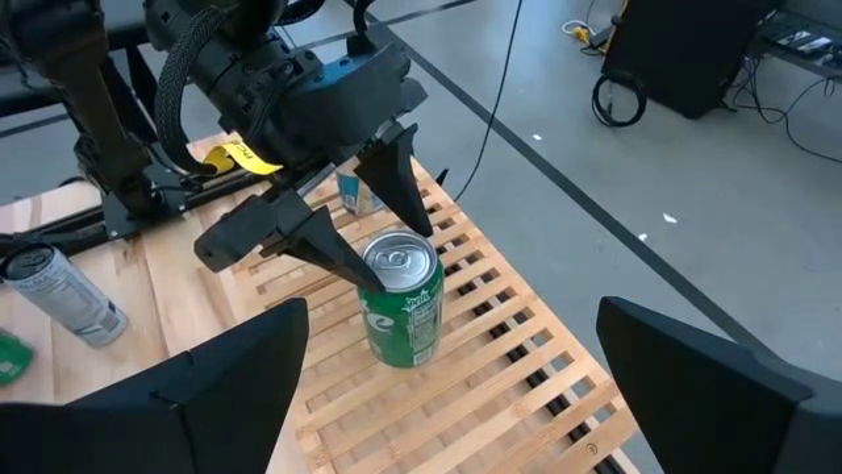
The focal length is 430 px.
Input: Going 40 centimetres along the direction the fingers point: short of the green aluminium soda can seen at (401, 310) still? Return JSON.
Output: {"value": false}
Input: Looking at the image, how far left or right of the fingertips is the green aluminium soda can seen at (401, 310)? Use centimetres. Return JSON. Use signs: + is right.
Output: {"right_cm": -2.2}
